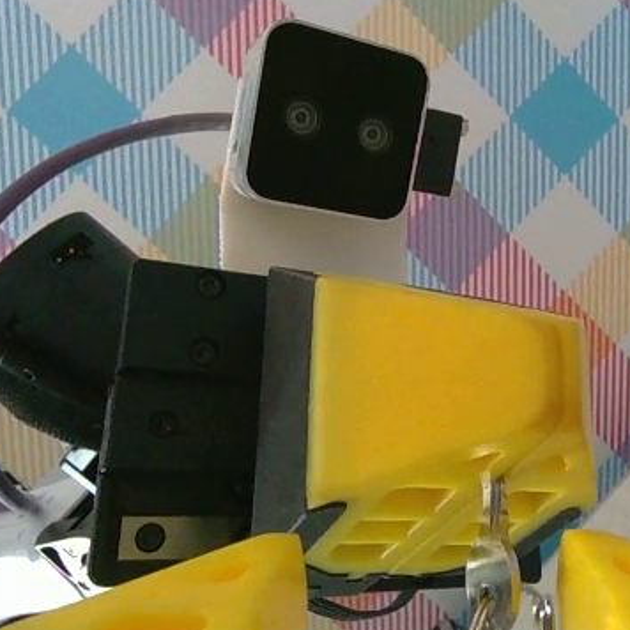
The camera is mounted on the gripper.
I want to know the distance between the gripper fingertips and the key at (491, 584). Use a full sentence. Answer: The key at (491, 584) is located 1.1 cm from the end effector's fingertips.
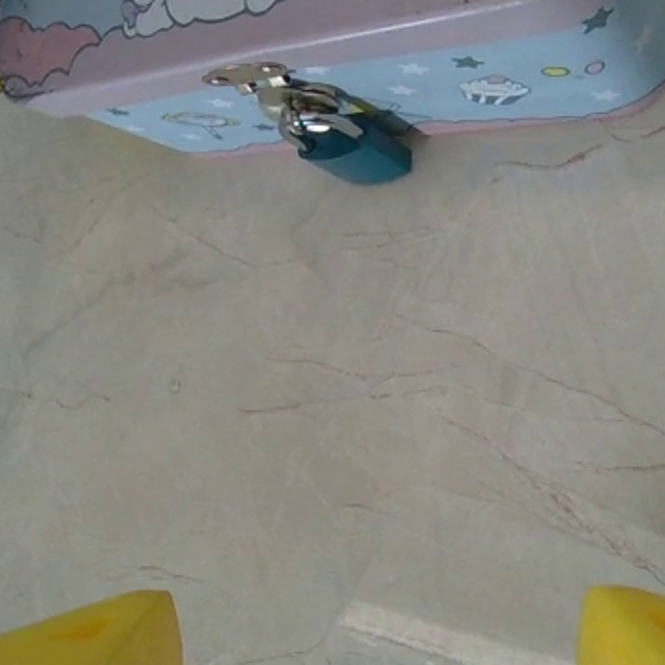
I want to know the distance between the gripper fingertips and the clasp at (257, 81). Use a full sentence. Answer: The clasp at (257, 81) is located 13.1 cm from the end effector's fingertips.
